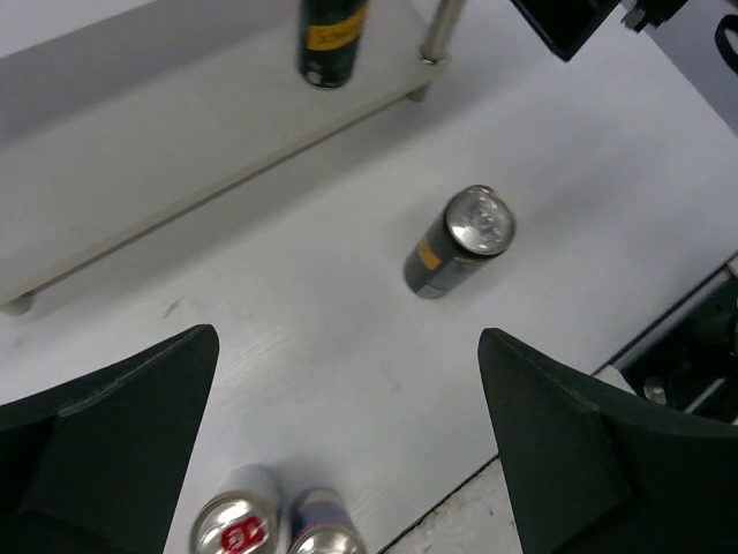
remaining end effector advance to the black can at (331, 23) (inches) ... 11.7
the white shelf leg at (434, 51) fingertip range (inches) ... 15.2
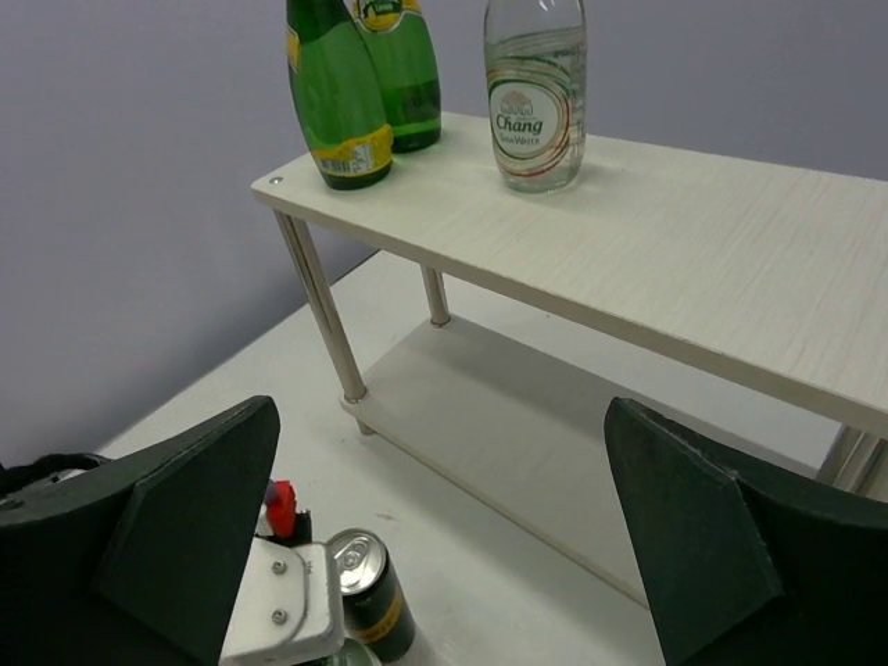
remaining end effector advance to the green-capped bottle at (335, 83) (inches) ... 11.9
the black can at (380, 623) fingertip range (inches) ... 14.1
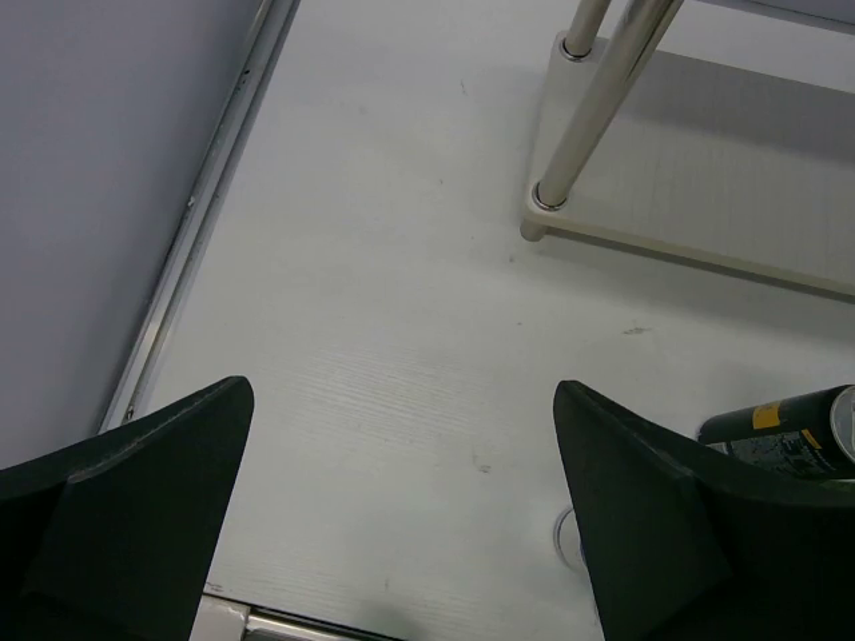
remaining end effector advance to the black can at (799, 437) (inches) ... 2.8
